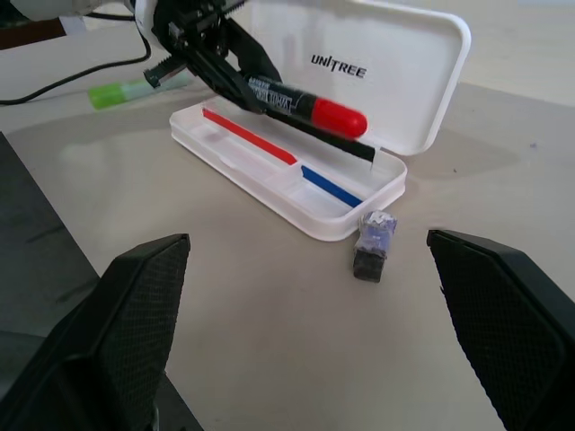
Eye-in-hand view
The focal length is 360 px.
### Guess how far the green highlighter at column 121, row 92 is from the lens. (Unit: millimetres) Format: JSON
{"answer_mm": 375}

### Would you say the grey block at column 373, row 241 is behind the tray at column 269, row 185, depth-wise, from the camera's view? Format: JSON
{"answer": false}

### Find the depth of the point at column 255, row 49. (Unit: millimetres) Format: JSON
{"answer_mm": 264}

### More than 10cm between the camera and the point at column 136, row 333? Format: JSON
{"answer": false}

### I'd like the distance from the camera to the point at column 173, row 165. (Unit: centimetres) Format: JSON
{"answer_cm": 28}

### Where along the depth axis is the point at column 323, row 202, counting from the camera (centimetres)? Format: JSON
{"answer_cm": 23}

